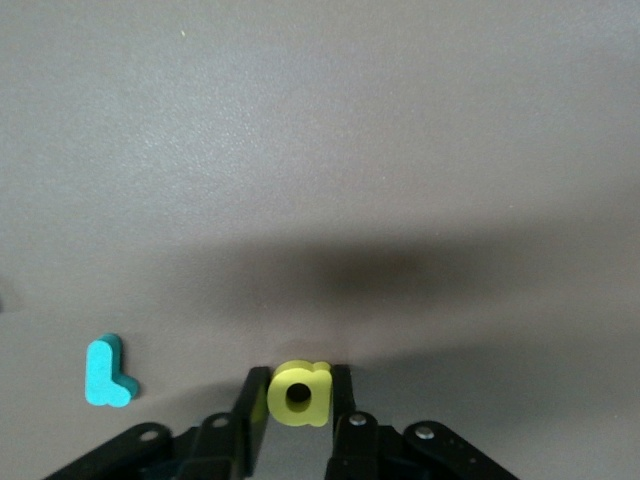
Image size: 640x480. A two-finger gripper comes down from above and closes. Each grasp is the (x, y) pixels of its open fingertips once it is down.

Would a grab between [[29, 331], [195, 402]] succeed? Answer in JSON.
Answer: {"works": false, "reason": "slips"}

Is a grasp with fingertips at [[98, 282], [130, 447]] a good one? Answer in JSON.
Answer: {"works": true}

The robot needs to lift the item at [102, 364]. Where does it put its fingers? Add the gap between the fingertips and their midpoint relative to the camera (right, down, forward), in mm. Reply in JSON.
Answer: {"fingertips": [[63, 384], [154, 355]], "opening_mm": 37, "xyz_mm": [-84, 49, 151]}

